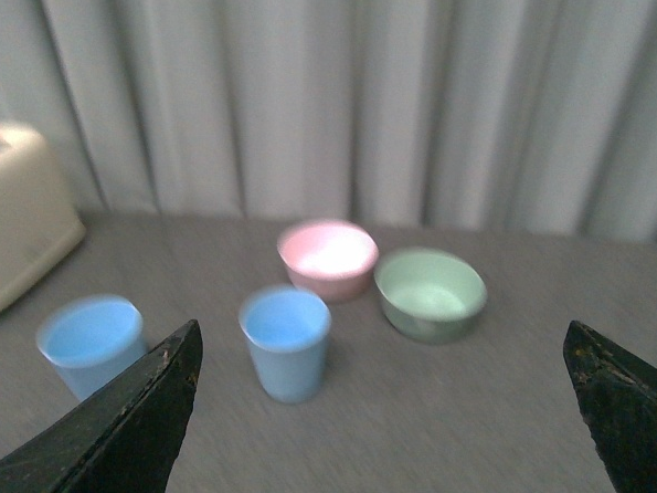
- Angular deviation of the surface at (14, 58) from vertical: 5 deg
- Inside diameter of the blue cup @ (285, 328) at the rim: 7 centimeters
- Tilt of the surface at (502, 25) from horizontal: 87 deg
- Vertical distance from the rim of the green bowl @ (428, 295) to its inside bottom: 4 centimeters
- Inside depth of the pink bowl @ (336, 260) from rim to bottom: 4 centimeters
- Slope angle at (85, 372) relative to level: 82 deg
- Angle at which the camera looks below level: 33 deg
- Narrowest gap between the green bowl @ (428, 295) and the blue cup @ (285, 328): 8 centimeters
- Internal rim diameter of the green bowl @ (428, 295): 11 centimeters
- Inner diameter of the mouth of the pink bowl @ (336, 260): 11 centimeters
